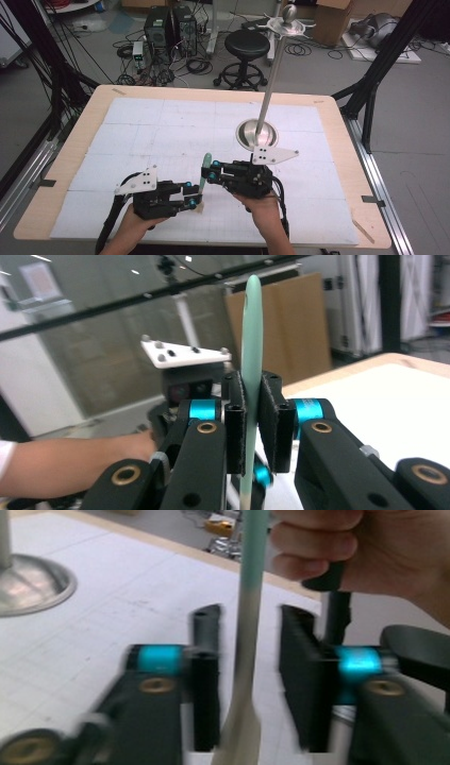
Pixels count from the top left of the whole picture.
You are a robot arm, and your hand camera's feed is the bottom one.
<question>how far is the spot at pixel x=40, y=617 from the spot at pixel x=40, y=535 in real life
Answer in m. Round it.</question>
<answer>0.23 meters.</answer>
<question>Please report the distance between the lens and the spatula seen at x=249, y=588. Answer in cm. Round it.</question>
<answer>8 centimeters.</answer>
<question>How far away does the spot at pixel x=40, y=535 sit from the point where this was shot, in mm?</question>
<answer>475 millimeters.</answer>
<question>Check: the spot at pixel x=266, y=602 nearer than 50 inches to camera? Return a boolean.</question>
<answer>True</answer>
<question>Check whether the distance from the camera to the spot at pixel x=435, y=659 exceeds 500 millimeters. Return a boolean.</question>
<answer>False</answer>
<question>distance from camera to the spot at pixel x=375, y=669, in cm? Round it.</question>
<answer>8 centimeters.</answer>
